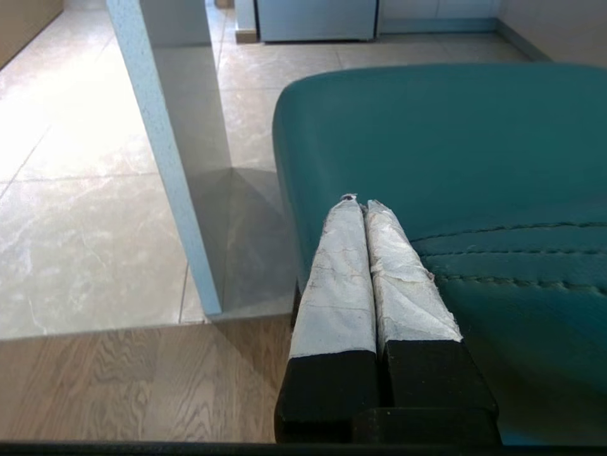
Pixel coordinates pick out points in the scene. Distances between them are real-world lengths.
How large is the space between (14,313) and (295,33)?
5.990ft

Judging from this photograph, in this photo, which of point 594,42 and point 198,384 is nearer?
point 198,384

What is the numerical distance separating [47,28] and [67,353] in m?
2.209

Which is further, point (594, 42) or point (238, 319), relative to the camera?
point (594, 42)

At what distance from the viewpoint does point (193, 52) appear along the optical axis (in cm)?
85.1

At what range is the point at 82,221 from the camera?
1235 millimetres

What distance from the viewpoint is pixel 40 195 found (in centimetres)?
132.8

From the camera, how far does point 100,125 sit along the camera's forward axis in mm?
1630

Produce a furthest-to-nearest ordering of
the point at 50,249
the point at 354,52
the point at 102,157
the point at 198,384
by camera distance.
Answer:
the point at 354,52, the point at 102,157, the point at 50,249, the point at 198,384

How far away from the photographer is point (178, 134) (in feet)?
2.260

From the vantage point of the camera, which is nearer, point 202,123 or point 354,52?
point 202,123

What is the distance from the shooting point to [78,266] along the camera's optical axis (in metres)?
1.114

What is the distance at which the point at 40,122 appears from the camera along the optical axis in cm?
164.6

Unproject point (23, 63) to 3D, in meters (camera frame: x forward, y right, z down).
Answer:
(2.051, -1.346, -0.792)

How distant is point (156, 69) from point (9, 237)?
917 millimetres

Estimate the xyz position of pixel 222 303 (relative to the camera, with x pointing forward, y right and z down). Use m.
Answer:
(1.008, -0.194, 0.183)

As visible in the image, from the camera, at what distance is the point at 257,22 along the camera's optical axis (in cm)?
216.3

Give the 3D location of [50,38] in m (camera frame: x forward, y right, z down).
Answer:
(2.274, -1.348, -1.013)

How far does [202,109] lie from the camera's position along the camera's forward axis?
0.919 metres

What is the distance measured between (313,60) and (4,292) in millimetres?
1627

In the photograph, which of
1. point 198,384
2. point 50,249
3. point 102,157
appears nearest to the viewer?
point 198,384

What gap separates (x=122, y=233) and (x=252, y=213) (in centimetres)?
37.3

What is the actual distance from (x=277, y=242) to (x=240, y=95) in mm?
901
